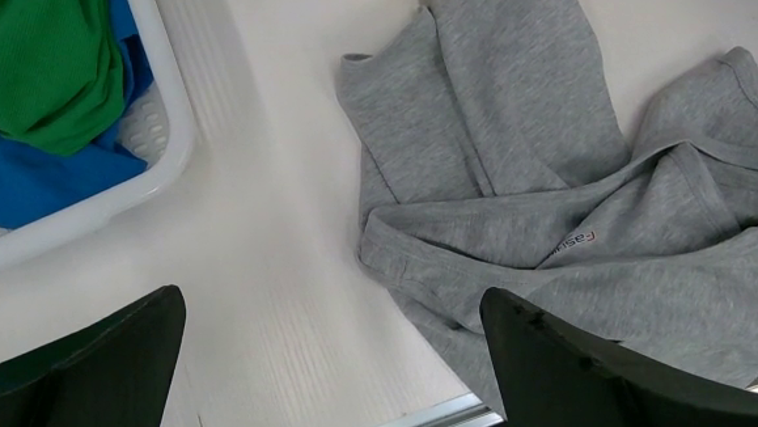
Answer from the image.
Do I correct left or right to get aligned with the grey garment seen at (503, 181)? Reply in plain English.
From the hand's current position, the grey garment seen at (503, 181) is to the right.
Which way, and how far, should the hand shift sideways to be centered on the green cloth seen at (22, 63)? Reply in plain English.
In the left-right direction, the green cloth is displaced from the claw by 7in to the left.
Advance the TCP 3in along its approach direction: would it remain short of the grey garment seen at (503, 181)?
yes
